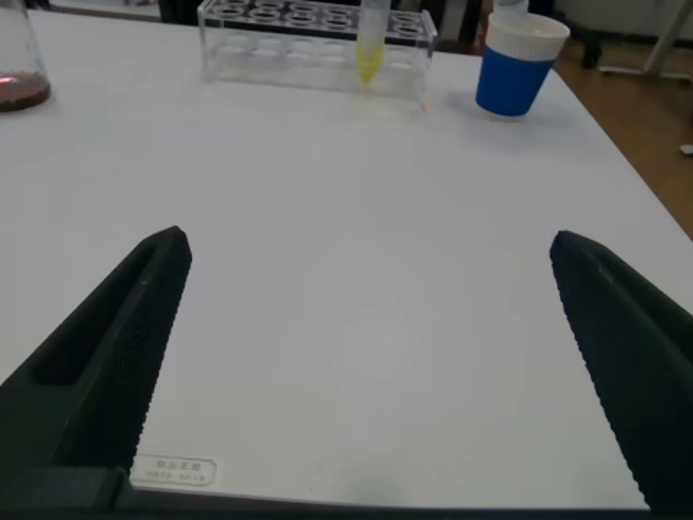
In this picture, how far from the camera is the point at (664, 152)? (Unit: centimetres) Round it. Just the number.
209

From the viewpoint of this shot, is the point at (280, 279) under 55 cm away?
Yes

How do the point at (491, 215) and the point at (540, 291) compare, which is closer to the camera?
point at (540, 291)

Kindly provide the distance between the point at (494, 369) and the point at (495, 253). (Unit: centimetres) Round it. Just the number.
10

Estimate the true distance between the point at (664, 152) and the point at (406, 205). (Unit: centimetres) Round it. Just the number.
223

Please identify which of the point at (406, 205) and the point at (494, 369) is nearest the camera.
point at (494, 369)

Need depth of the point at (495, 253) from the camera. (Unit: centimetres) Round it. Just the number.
34

